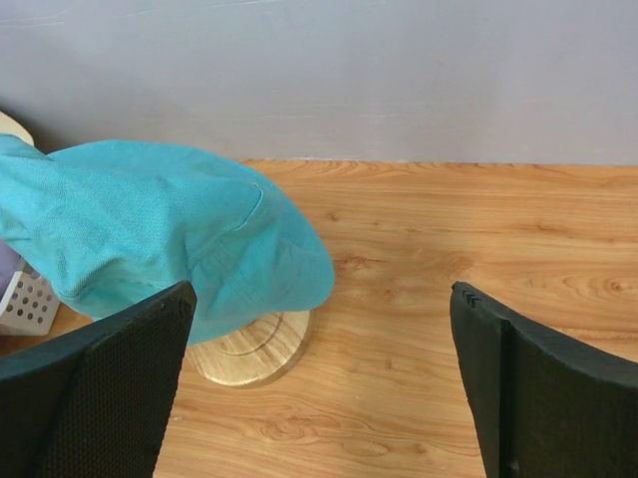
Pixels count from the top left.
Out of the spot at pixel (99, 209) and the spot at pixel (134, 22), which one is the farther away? The spot at pixel (134, 22)
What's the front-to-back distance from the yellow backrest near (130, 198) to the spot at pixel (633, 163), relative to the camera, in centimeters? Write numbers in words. No yellow backrest visible
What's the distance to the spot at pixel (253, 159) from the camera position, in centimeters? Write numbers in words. Sixty-two centimetres
